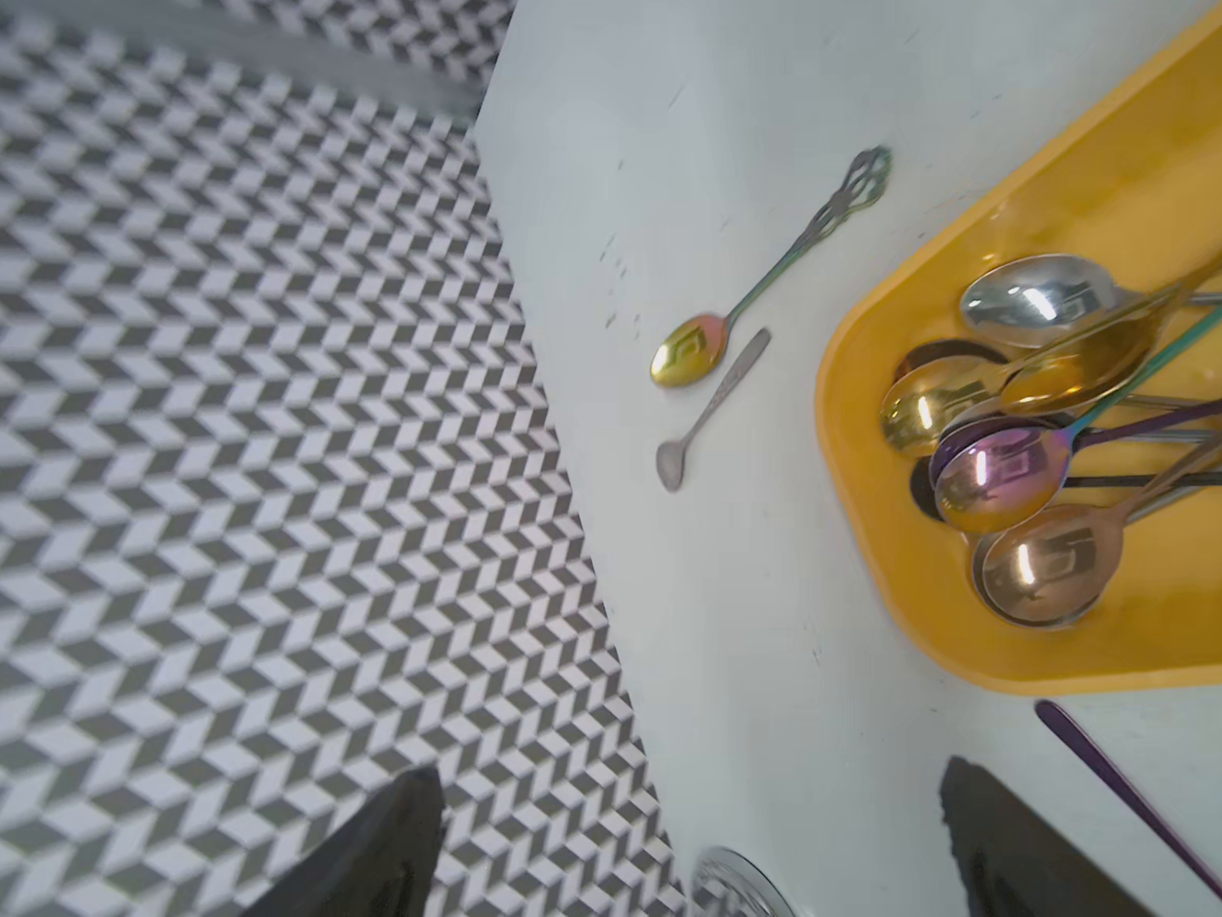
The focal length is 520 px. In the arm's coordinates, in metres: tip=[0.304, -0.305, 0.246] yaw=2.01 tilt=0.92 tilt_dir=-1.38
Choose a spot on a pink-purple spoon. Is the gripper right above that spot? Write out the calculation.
Pink-purple spoon: pixel (1002, 482)
Spot straight below the gripper: (1062, 520)
Offset right in the image ≈ -0.019 m
Offset up in the image ≈ 0.013 m
Image right, in the arm's axes = (cos(yaw), sin(yaw)) = (cos(2.01), sin(2.01)) = (-0.425, 0.905)
Image up, in the arm's axes = (-sin(yaw), cos(yaw)) = (-0.905, -0.425)
Move = offset right × image right + offset up × image up = -0.019 × (-0.425, 0.905) + 0.013 × (-0.905, -0.425) = (-0.004, -0.023) m
Target = tip + move = (0.304, -0.305) + (-0.004, -0.023) = (0.300, -0.328) m
Distance to move = √((-0.004)² + (-0.023)²) = 0.023 m
Lined up (within 0.02 m)? 0.023 ≥ 0.02, so no
